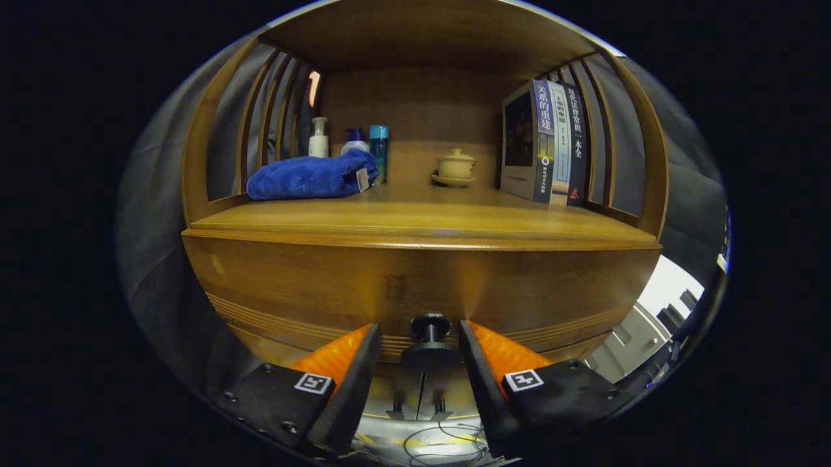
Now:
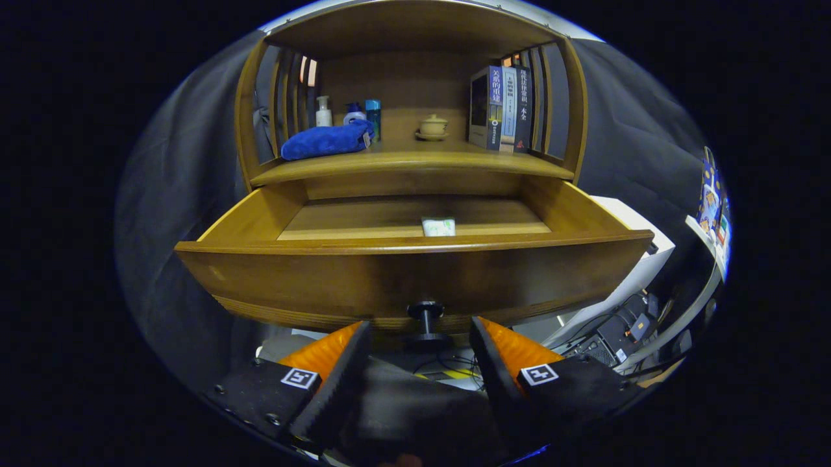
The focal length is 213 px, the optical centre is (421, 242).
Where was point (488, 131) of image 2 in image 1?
[536, 174]
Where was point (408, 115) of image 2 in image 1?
[424, 149]
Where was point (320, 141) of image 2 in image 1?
[290, 176]
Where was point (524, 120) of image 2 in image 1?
[580, 159]
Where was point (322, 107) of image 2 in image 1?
[317, 132]
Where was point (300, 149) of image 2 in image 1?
[266, 185]
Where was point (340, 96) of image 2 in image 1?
[342, 120]
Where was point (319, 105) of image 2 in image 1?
[315, 128]
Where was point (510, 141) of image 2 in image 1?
[563, 189]
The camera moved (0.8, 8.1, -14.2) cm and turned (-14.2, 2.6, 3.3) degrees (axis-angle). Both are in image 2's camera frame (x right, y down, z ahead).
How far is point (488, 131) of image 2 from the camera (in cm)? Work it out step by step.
In image 1: (536, 174)
Lens distortion: too large to triangulate
Depth by eye: about 38.0 cm
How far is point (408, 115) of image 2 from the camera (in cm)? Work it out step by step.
In image 1: (424, 149)
Lens distortion: too large to triangulate
Depth by eye: about 51.2 cm
